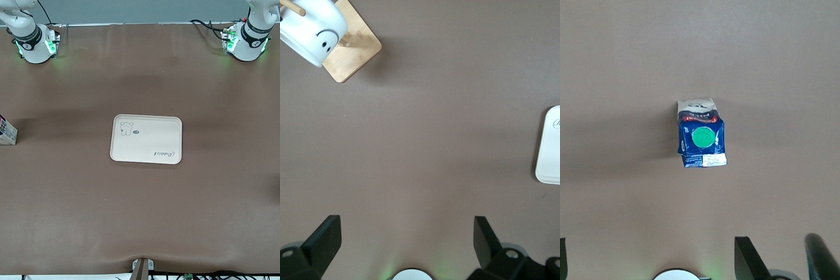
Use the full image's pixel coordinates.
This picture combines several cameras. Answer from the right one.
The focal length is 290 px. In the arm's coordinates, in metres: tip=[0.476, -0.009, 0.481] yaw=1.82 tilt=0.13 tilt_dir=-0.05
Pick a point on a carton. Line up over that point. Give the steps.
Carton: pixel (702, 142)
Spot straight below the gripper: (670, 113)
Error right in the image ≈ 0.054 m
Error up in the image ≈ -0.014 m
Image right, in the arm's axes = (cos(yaw), sin(yaw)) = (cos(1.82), sin(1.82)) = (-0.247, 0.969)
Image up, in the arm's axes = (-sin(yaw), cos(yaw)) = (-0.969, -0.247)
Move = error right * image right + error up * image up = 0.054 * (-0.247, 0.969) + (-0.014) * (-0.969, -0.247) = (0.000, 0.056) m
Target = tip + move = (0.476, -0.009) + (0.000, 0.056) = (0.476, 0.047) m
Distance to move = sqrt(0.000^2 + 0.056^2) = 0.056 m
Already lined up (within 0.02 m)? 0.056 >= 0.02, so no
